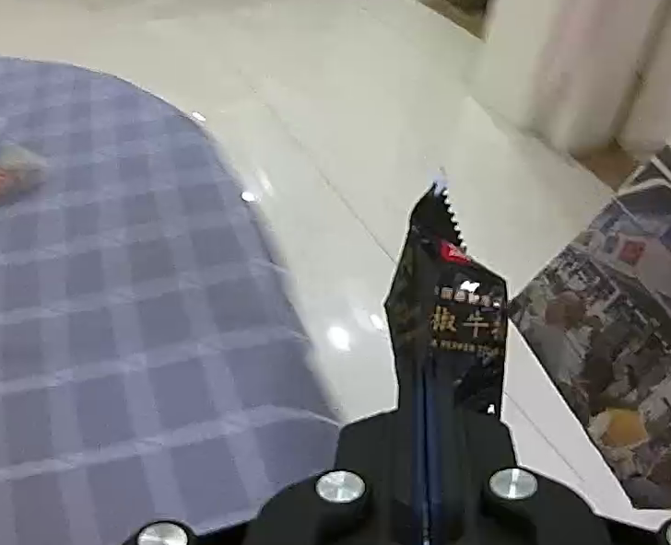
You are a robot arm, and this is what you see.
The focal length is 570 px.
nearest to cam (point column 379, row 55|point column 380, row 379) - Point column 380, row 379
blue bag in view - Nope
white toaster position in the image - No white toaster in this image
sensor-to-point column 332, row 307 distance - 1.134m
